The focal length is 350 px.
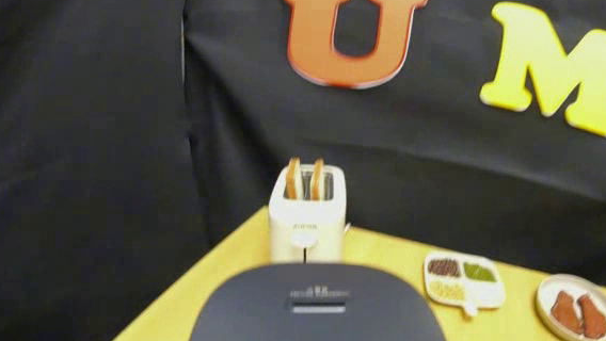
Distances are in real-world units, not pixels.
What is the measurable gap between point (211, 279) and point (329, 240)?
215 millimetres

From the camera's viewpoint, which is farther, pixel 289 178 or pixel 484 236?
pixel 484 236

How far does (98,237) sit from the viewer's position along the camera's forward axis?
72.3cm

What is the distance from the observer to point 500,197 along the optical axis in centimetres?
64.4

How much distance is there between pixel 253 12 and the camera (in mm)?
694

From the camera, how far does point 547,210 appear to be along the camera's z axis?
60.8cm

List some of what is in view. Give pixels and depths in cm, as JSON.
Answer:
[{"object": "toaster", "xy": [308, 213], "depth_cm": 49.1}]

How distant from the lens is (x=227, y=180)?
0.878m

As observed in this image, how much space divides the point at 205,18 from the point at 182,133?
13.08 inches

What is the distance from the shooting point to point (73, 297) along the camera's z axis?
0.677 meters

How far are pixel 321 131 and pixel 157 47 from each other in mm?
465

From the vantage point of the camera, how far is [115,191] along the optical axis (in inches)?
29.02

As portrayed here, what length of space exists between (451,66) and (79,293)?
104.3 cm

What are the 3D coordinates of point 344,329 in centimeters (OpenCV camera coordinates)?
(2.7, 13.1, 22.1)

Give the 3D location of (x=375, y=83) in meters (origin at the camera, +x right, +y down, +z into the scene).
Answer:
(0.138, -0.207, 0.670)

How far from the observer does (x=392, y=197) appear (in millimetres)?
739

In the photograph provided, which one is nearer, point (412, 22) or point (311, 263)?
point (311, 263)
